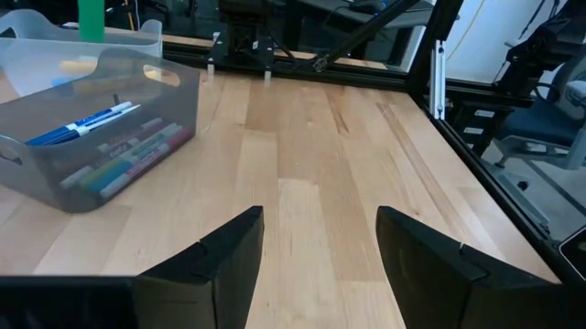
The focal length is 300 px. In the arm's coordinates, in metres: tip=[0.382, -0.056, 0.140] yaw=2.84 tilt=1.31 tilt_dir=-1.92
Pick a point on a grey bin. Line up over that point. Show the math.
Grey bin: at (92, 137)
Spot straight below the gripper: below the image
Error right in the image ≈ -0.170 m
Error up in the image ≈ 0.135 m
Image right, in the arm's axes = (cos(yaw), sin(yaw)) = (cos(2.84), sin(2.84)) = (-0.955, 0.297)
Image up, in the arm's axes = (-sin(yaw), cos(yaw)) = (-0.297, -0.955)
Move = error right * image right + error up * image up = -0.170 * (-0.955, 0.297) + 0.135 * (-0.297, -0.955) = (0.122, -0.179) m
Goal = tip + move = (0.382, -0.056) + (0.122, -0.179) = (0.504, -0.235) m
Length of the move = sqrt(0.122^2 + (-0.179)^2) = 0.217 m
Lined up to begin with (within 0.02 m)? 0.217 >= 0.02, so no
